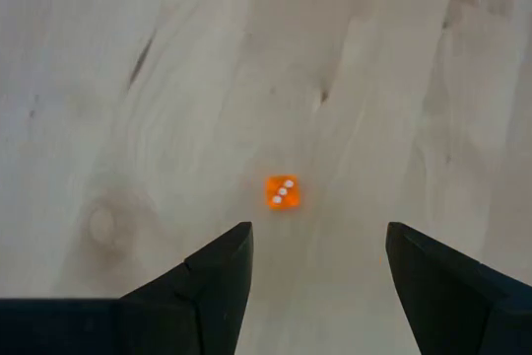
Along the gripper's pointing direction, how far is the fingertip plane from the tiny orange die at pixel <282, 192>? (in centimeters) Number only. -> 5.1
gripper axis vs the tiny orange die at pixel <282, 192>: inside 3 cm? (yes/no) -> Yes
